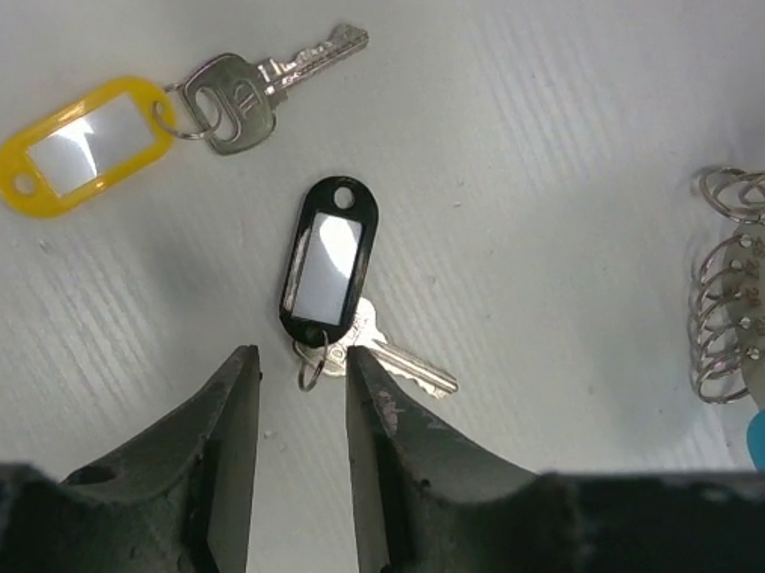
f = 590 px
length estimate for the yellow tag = 49mm
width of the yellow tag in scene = 22mm
